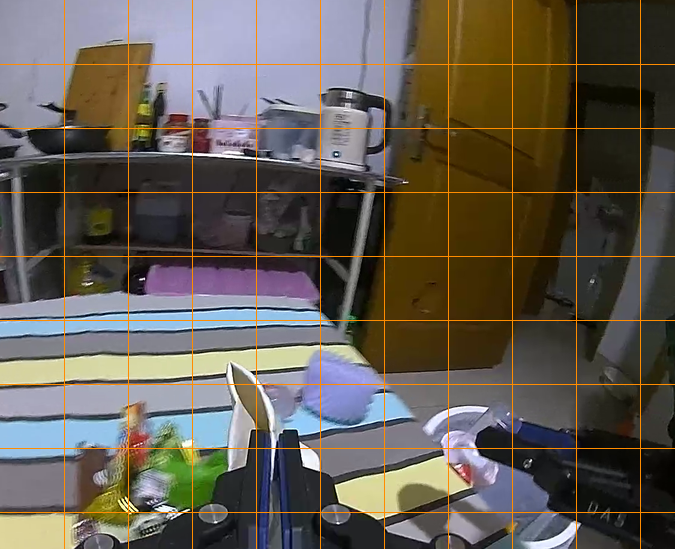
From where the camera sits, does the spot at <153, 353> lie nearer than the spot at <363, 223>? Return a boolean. true
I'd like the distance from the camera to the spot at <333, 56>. about 1303mm
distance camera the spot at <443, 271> about 1343mm
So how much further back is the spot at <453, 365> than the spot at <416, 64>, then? about 493mm
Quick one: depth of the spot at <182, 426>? about 276mm
